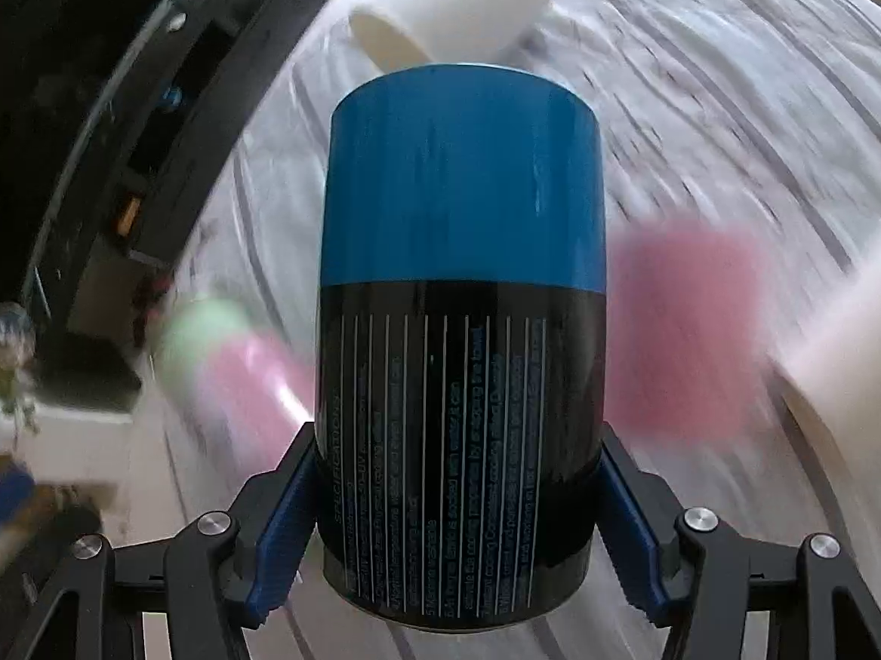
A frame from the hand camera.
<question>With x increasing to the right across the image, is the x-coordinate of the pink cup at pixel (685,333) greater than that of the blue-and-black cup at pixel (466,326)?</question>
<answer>yes</answer>
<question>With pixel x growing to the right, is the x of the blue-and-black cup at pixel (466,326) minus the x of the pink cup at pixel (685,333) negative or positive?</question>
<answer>negative</answer>
